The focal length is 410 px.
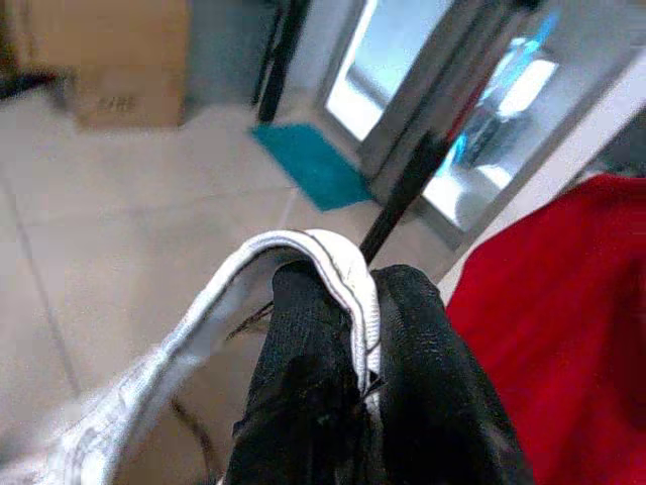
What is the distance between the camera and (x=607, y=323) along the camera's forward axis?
0.33 metres

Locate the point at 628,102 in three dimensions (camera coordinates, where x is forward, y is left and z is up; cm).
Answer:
(74.1, -55.4, 24.7)

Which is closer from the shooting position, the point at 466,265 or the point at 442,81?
the point at 466,265

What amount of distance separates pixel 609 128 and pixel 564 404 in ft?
2.13

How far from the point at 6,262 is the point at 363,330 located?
3.669ft

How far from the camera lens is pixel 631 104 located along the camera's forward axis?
74.0 centimetres

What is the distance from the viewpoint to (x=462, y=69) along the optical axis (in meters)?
1.13

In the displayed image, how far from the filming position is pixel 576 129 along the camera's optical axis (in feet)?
2.62

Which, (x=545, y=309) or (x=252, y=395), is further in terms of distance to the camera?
(x=545, y=309)

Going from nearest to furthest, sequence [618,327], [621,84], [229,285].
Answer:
[229,285] → [618,327] → [621,84]

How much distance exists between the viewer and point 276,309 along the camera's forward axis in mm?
72

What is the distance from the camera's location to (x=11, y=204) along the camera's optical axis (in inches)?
39.98

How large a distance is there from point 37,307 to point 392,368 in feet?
3.41

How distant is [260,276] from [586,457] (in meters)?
0.34

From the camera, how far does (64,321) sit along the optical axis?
2.881 ft

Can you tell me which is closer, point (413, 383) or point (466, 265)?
point (413, 383)

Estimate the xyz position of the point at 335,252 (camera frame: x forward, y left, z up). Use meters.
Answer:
(0.079, -0.002, -0.003)

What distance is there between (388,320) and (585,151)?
906 millimetres

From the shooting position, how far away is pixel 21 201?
1.03 meters

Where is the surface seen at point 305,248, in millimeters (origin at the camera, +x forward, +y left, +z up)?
(79, 3, -2)

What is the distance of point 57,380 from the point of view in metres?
0.81

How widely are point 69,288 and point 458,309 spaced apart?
85.7 centimetres

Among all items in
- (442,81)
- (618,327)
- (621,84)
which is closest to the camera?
(618,327)
